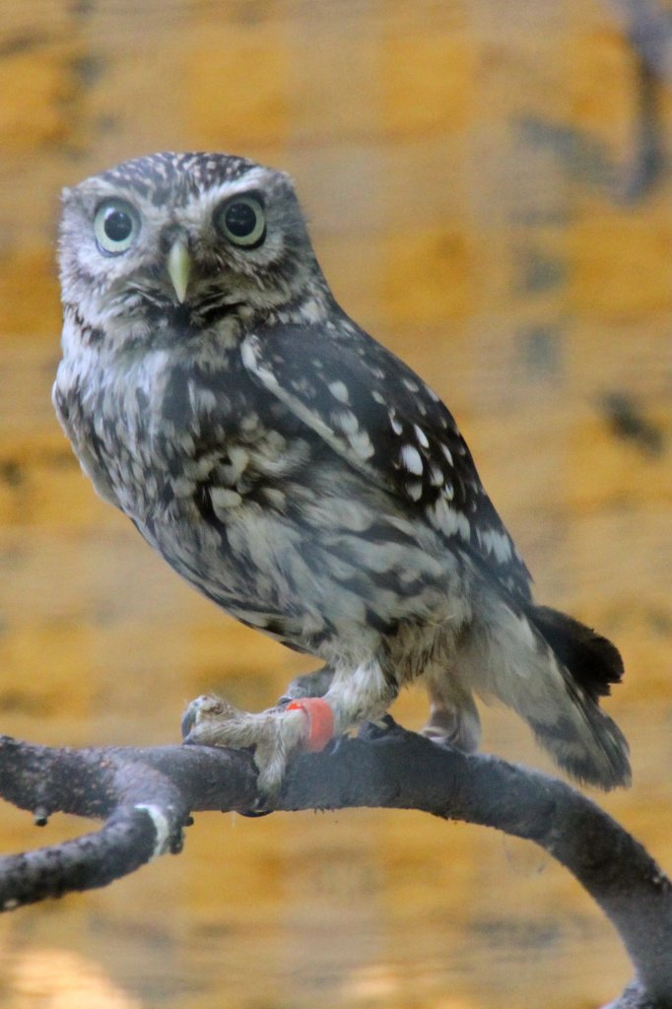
farther one between point (476, 203) and the owl at (301, 471) = point (476, 203)
point (408, 187) distance to camera = 29 inches
closer to viewer point (344, 840) vs point (237, 571) = point (237, 571)
est. distance point (344, 840) to the owl at (301, 471) = 10 inches
